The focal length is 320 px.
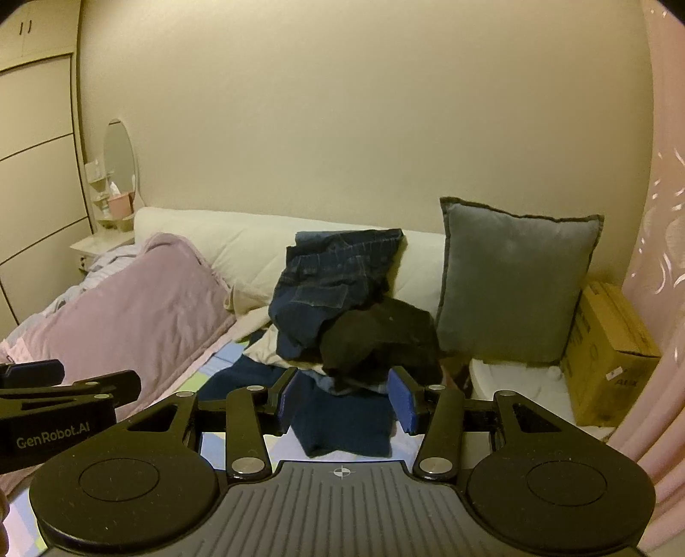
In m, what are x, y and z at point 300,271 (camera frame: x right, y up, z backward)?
(-0.112, 0.068, -0.829)

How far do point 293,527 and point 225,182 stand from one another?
1.267 metres

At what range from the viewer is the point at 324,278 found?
31.61 inches

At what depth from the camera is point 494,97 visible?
0.679 metres

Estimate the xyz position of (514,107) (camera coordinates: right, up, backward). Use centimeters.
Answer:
(46.3, 51.7, -67.2)

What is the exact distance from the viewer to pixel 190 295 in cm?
95.9

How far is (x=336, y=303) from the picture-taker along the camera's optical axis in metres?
0.705

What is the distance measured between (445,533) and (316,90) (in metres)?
1.058

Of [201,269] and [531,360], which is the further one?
[201,269]

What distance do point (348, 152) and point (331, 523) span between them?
0.995 metres

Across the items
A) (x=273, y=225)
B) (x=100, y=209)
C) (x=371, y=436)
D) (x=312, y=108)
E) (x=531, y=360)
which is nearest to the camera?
(x=371, y=436)

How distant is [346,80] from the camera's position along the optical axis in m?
0.800

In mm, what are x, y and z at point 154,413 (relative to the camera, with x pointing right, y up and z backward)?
(-53, -32, -75)

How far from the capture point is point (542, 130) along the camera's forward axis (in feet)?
2.198

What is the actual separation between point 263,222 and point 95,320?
0.641m

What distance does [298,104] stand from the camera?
88.6 cm

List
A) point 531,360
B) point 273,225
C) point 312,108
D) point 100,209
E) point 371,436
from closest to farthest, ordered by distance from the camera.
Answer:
1. point 371,436
2. point 531,360
3. point 312,108
4. point 273,225
5. point 100,209

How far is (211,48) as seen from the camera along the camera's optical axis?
33.73 inches

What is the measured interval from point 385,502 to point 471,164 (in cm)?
92.4

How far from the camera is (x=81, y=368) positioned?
2.069 ft

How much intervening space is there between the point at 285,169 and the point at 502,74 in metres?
0.752

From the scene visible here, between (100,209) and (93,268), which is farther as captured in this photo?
(100,209)

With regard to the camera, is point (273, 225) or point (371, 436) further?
point (273, 225)
